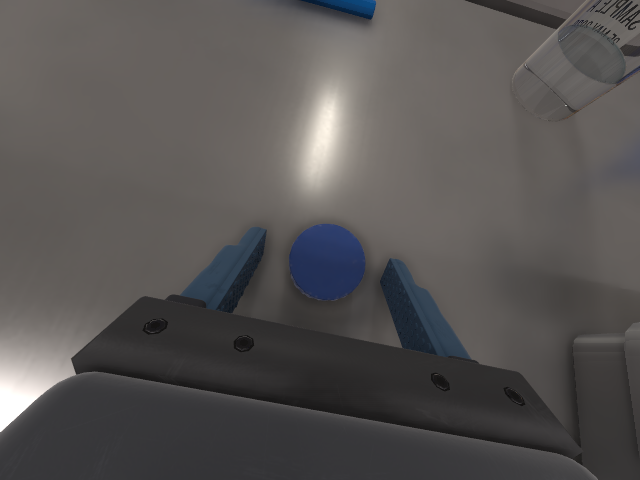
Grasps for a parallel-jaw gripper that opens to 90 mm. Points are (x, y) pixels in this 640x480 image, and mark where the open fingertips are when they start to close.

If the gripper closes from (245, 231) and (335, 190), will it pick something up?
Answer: No

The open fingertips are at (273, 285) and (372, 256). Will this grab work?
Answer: Yes

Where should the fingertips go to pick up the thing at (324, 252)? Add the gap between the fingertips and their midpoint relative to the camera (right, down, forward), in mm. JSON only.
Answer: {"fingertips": [[288, 230], [358, 302]], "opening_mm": 69, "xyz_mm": [2, 18, 158]}

